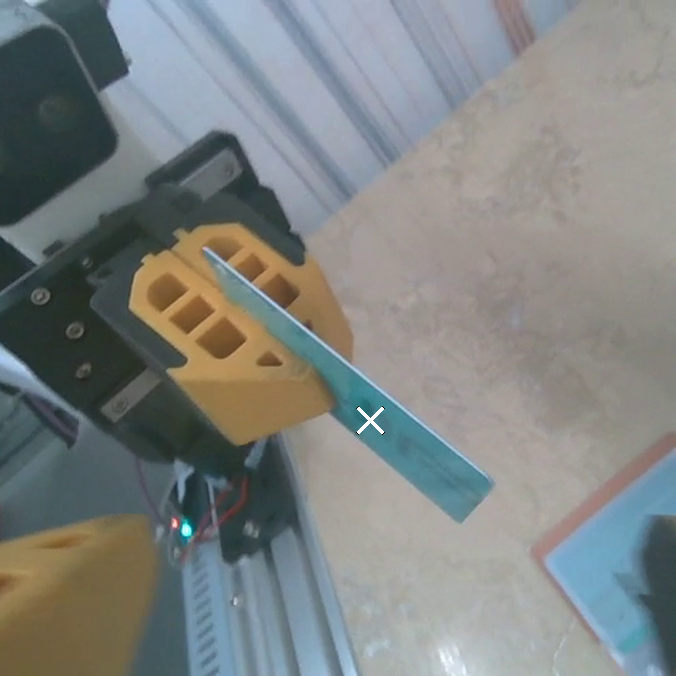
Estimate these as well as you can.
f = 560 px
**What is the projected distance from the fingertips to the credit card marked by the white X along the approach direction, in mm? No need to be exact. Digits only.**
48

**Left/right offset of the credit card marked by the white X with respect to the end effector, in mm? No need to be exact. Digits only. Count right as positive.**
-7

